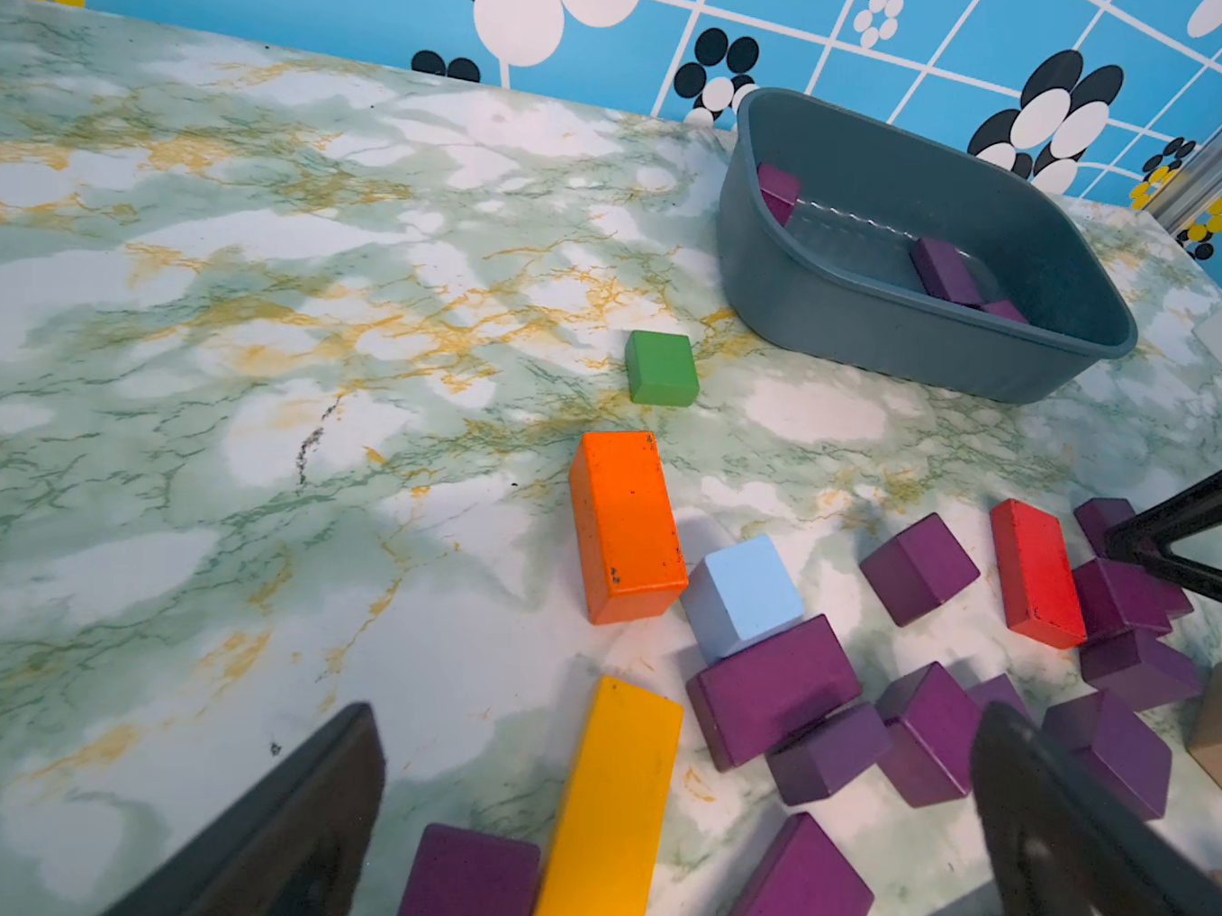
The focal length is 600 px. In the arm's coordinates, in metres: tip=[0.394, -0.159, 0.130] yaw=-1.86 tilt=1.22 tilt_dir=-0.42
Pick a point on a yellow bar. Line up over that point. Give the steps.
Yellow bar: pixel (615, 820)
Going straight down, the gripper lands at: (539, 837)
Gap right in the picture ≈ 0.020 m
Gap up in the picture ≈ 0.004 m
Picture right, in the arm's axes = (cos(yaw), sin(yaw)) = (cos(-1.86), sin(-1.86)) = (-0.285, -0.958)
Picture up, in the arm's axes = (-sin(yaw), cos(yaw)) = (0.958, -0.285)
Move = gap right * picture right + gap up * picture up = 0.020 * (-0.285, -0.958) + 0.004 * (0.958, -0.285) = (-0.002, -0.020) m
Goal = tip + move = (0.394, -0.159) + (-0.002, -0.020) = (0.392, -0.179) m
Length of the move = sqrt((-0.002)^2 + (-0.020)^2) = 0.02010 m
Already lined up (within 0.02 m)? 0.02010 >= 0.02, so no
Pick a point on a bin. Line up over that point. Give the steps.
Bin: pixel (849, 313)
Going straight down, the gripper lands at: (539, 837)
Gap right in the picture ≈ 0.120 m
Gap up in the picture ≈ 0.201 m
Picture right, in the arm's axes = (cos(yaw), sin(yaw)) = (cos(-1.86), sin(-1.86)) = (-0.285, -0.958)
Picture up, in the arm's axes = (-sin(yaw), cos(yaw)) = (0.958, -0.285)
Move = gap right * picture right + gap up * picture up = 0.120 * (-0.285, -0.958) + 0.201 * (0.958, -0.285) = (0.158, -0.172) m
Goal = tip + move = (0.394, -0.159) + (0.158, -0.172) = (0.552, -0.331) m
Length of the move = sqrt(0.158^2 + (-0.172)^2) = 0.234 m
Already lined up (within 0.02 m)? 0.234 >= 0.02, so no
